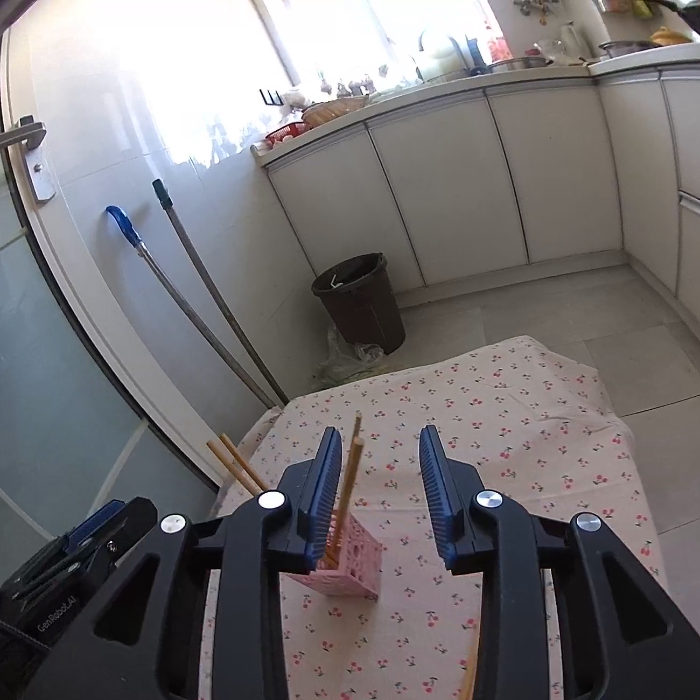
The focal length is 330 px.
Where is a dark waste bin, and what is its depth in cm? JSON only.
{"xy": [355, 292], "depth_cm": 97.3}
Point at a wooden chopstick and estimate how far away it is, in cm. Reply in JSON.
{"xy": [230, 446], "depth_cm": 31.1}
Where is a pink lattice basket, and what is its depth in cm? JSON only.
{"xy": [358, 574], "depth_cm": 27.2}
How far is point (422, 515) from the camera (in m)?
0.363
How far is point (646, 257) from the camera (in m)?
0.799
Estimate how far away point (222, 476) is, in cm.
53.6
